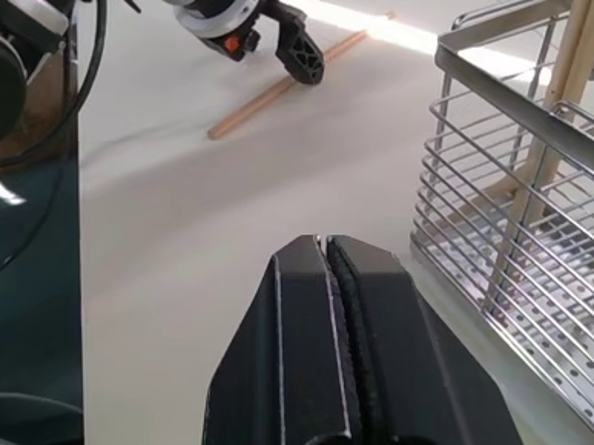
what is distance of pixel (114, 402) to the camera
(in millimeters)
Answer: ~298mm
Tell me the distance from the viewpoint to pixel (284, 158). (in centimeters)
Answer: ~43.3cm
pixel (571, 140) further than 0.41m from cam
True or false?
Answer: False
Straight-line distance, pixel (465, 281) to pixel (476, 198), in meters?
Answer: ~0.046m
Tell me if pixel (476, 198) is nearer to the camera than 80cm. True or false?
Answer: True
